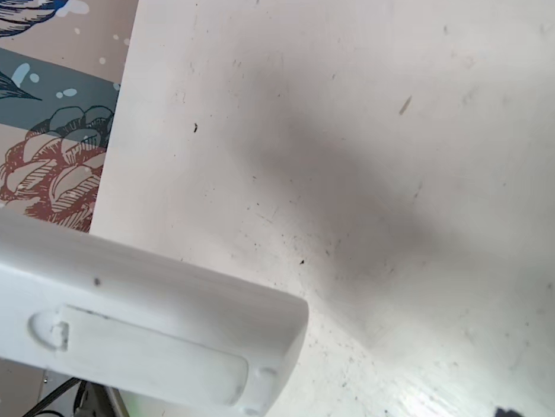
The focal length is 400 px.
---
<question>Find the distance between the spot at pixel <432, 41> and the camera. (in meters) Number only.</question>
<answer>0.165</answer>
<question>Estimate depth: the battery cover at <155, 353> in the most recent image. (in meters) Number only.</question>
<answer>0.126</answer>
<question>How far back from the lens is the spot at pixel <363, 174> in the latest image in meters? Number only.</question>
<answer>0.186</answer>
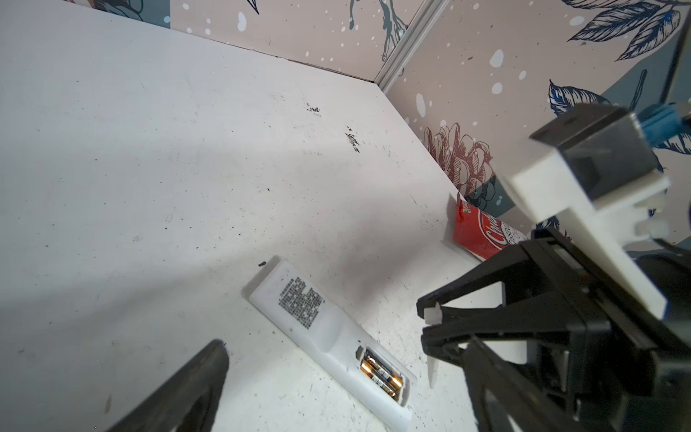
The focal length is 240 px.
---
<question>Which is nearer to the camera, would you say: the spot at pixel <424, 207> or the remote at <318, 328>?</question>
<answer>remote at <318, 328></answer>
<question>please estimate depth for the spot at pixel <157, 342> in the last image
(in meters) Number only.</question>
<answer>0.172</answer>
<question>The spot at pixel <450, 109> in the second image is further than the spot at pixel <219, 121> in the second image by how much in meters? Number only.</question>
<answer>0.346</answer>
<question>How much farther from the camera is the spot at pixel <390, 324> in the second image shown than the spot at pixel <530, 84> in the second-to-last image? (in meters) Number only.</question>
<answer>0.156</answer>
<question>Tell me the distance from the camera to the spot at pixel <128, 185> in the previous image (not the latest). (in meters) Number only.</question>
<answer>0.439</answer>
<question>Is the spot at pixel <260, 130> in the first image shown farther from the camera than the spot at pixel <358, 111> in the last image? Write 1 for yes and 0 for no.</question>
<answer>0</answer>
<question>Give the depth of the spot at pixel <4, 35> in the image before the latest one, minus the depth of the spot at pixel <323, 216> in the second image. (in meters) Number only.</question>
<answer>0.167</answer>
